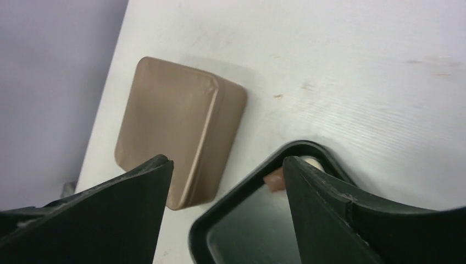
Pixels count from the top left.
lateral correction for the black tray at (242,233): Right
lateral move to align with the square gold-brown metal tin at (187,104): Left: 0.053 meters
